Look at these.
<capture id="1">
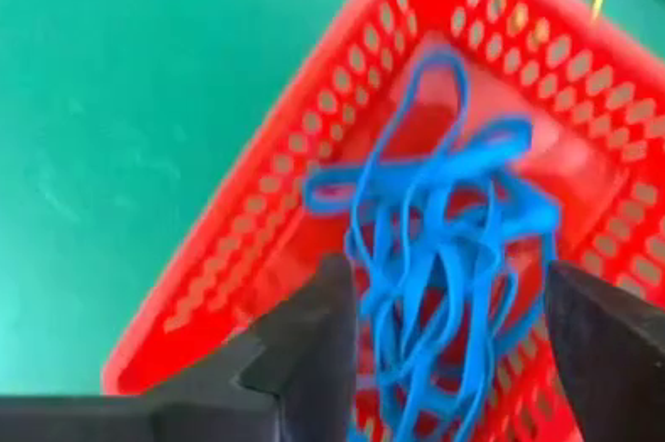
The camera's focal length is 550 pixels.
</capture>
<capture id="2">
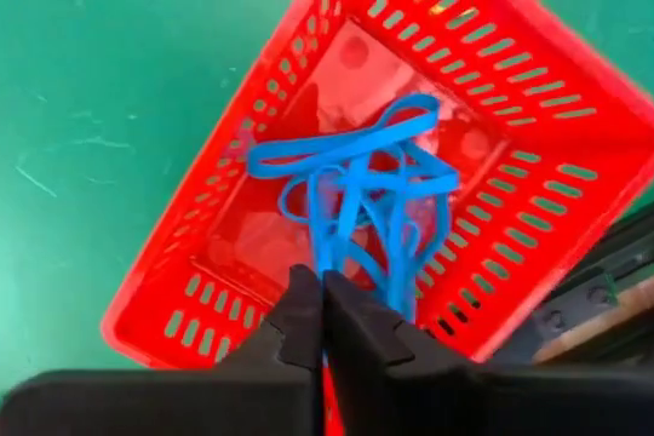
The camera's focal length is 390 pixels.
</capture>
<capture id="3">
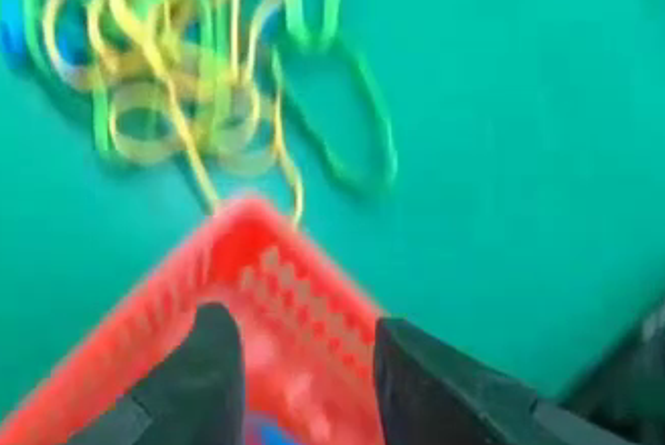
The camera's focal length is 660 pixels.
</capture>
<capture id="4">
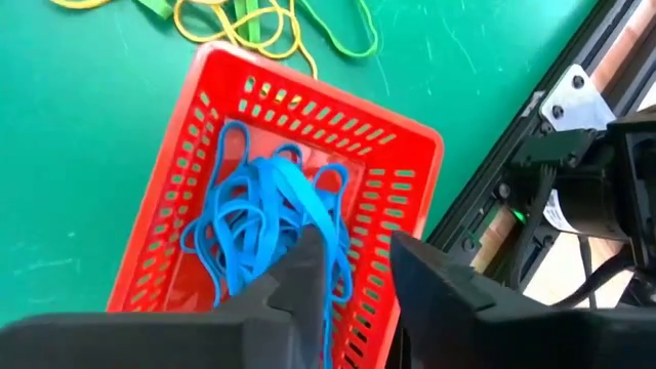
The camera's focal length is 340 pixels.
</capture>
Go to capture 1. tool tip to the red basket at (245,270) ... 0.095 m
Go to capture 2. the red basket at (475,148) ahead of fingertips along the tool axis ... 0.069 m
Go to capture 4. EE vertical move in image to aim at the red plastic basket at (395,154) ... up
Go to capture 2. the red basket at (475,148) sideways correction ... 0.070 m to the right
